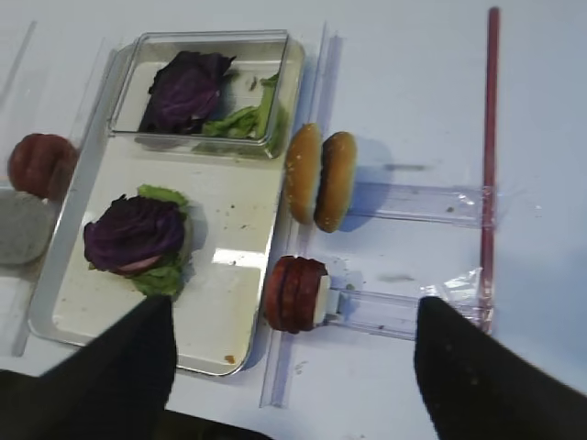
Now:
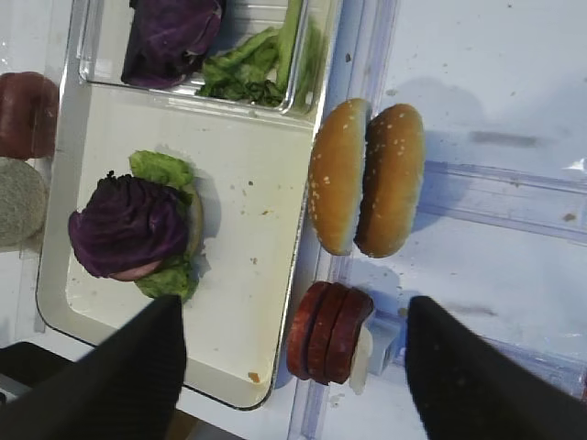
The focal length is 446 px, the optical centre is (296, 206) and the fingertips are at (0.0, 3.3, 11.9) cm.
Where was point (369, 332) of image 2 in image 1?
[326, 283]
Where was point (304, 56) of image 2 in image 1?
[276, 118]
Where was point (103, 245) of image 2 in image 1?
[116, 241]
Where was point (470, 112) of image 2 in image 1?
[382, 153]
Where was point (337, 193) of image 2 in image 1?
[306, 165]
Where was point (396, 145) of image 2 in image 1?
[340, 145]
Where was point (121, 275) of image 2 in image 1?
[125, 267]
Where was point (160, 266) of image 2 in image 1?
[159, 261]
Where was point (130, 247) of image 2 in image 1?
[138, 243]
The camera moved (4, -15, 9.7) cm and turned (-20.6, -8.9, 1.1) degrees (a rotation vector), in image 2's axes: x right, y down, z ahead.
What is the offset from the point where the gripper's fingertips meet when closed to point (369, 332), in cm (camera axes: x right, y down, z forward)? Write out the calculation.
In image 1: (326, 283)
Lens distortion: small
Without the rotation = (326, 283) rotated by (20.6, 8.9, -1.1) degrees = (398, 119)
Disparity in y = 119 - 332 = -213 px
Pixels from centre = 119 - 206 = -87 px
Depth = (focal length * move down - pixels from centre * move ahead) / disparity = (446 * (-15) - (-87) * 9.7) / (-213) = (-6690 - (-843.9)) / (-213) = -5846.1 / (-213) = 27.4 cm
Right of the camera = (x - centre x) * depth / focal length = (369 - 296) * 27.4 / 446 = 4.5 cm
Down from the camera = (y - centre y) * depth / focal length = (332 - 206) * 27.4 / 446 = 7.7 cm
Offset = (right, down, depth) - fingertips = (4.5, 7.7, 27.4) - (0.0, 3.3, 11.9) = (4.5, 4.4, 15.5) cm
Between the fingers? no
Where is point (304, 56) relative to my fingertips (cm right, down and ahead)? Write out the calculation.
In image 1: (276, 118)
Lens distortion: small
Without the rotation = (276, 118) rotated by (20.6, 8.9, -1.1) degrees = (345, -72)
Disparity in y = -72 - 56 = -128 px
Pixels from centre = -72 - 206 = -278 px
Depth = (focal length * move down - pixels from centre * move ahead) / disparity = (446 * (-15) - (-278) * 9.7) / (-128) = (-6690 - (-2696.6)) / (-128) = -3993.4 / (-128) = 31.2 cm
Right of the camera = (x - centre x) * depth / focal length = (304 - 296) * 31.2 / 446 = 0.6 cm
Down from the camera = (y - centre y) * depth / focal length = (56 - 206) * 31.2 / 446 = -10.5 cm
Offset = (right, down, depth) - fingertips = (0.6, -10.5, 31.2) - (0.0, 3.3, 11.9) = (0.6, -13.8, 19.3) cm
Between the fingers? no
